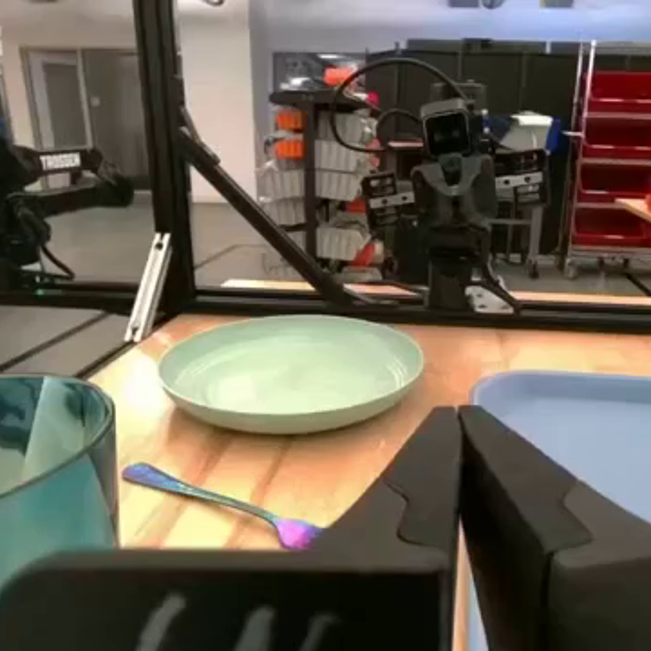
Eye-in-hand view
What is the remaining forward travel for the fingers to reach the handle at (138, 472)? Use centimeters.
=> Roughly 25.7 cm.
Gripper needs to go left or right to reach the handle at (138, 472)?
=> Left, no doubt.
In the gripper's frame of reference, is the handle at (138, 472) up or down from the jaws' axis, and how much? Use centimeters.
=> Move the gripper 18.8 cm down.
